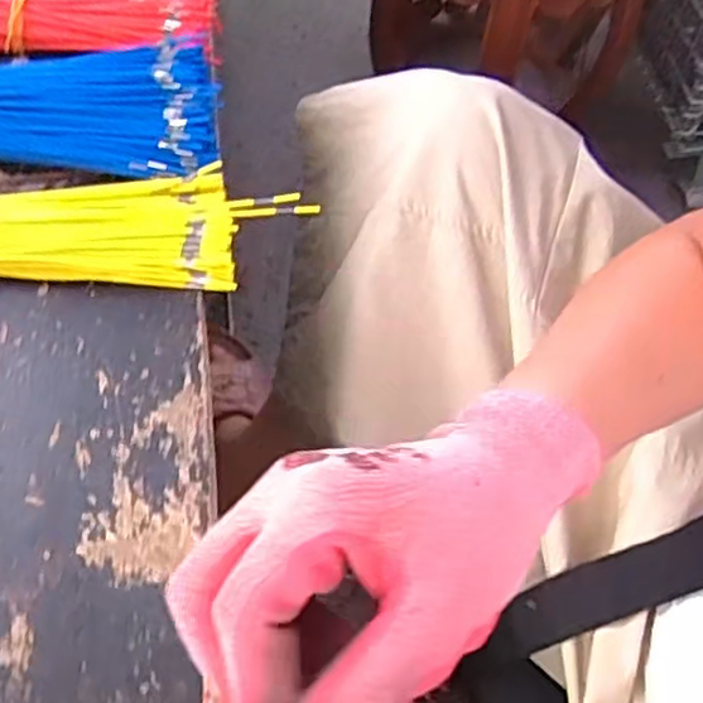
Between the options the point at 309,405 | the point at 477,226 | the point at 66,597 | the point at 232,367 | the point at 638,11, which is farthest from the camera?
the point at 638,11

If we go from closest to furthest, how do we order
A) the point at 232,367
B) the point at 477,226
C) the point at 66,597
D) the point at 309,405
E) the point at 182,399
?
the point at 66,597, the point at 182,399, the point at 477,226, the point at 309,405, the point at 232,367

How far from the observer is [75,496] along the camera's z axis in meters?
0.404

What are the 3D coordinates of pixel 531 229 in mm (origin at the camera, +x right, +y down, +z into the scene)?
(110, -76, 494)

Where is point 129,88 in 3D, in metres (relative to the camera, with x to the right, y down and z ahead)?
(-0.137, -0.162, 0.471)

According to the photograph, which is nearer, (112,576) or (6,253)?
(112,576)

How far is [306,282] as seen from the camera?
0.629 meters

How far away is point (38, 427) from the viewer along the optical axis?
1.367 feet

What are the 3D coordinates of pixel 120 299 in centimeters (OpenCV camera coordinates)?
(-13.3, -3.0, 45.0)

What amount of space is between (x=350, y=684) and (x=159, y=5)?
0.465m

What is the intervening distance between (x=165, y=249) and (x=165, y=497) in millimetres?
139

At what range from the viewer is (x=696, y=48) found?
97.2cm

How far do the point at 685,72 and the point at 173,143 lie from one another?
0.782m

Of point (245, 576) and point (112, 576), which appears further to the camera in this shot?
point (112, 576)

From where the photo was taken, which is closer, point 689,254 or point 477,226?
point 689,254

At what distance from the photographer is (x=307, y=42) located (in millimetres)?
1225

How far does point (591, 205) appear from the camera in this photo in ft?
1.652

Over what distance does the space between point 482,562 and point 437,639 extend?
25mm

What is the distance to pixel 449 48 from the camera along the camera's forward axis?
1.248 meters

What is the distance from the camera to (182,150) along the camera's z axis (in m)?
0.475

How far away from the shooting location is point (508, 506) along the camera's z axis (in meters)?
0.252

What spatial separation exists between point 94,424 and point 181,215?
12.8cm

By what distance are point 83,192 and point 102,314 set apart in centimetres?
7.6
